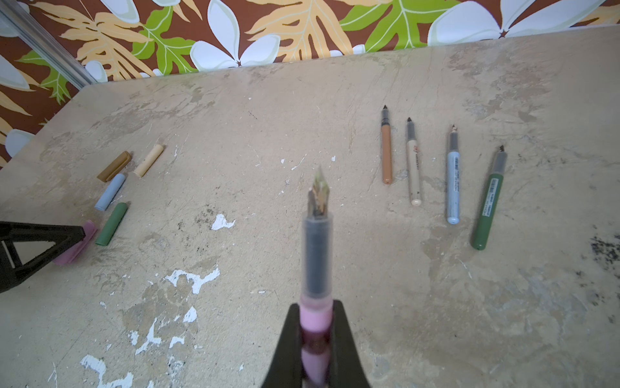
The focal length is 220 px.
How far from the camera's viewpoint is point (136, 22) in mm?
464

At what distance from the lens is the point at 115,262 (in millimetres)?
278

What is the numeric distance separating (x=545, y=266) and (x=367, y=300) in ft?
0.502

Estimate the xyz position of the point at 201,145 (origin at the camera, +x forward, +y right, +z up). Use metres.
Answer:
(0.359, -0.178, 0.073)

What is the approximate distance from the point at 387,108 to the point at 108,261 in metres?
0.422

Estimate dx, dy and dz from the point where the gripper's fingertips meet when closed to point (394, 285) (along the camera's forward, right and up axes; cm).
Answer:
(10.7, 7.9, -3.0)

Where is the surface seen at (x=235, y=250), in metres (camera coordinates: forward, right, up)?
(0.252, -0.085, -0.062)

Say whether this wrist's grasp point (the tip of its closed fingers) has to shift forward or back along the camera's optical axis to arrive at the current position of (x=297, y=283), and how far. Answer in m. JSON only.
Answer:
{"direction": "forward", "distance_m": 0.126}

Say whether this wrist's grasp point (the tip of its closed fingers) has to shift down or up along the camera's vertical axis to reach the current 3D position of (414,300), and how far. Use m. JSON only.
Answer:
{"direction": "down", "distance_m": 0.039}

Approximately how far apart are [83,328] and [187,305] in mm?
126

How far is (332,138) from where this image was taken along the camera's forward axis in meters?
0.306

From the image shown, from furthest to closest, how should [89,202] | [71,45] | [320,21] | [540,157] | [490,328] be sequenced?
1. [71,45]
2. [320,21]
3. [89,202]
4. [540,157]
5. [490,328]

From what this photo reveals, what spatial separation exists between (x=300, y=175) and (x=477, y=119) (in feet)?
0.759

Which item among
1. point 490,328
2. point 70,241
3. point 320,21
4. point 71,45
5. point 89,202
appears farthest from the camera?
point 71,45

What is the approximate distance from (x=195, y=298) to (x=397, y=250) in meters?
0.216

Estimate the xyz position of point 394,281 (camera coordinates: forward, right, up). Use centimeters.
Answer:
(20.3, 7.9, -7.7)

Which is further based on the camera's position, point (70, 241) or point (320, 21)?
point (320, 21)

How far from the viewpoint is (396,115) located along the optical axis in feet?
0.997

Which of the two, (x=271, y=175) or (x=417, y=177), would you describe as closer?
(x=417, y=177)

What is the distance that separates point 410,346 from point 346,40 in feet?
1.499

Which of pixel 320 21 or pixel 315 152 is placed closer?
pixel 315 152

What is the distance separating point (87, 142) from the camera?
43.5cm

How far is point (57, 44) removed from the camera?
0.538 meters

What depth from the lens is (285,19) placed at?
16.03 inches

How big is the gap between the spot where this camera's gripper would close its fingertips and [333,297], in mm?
123

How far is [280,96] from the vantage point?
38.1 cm

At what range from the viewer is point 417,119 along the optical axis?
29.3 cm
